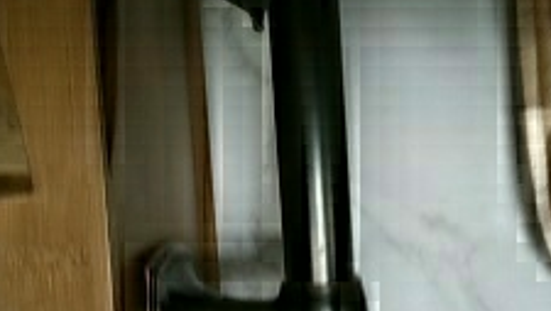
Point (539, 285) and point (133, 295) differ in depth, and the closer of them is point (133, 295).
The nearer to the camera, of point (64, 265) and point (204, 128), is point (64, 265).
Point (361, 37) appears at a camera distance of 30 cm.
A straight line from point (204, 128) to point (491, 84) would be 11 cm long.
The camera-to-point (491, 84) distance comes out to 29 cm.
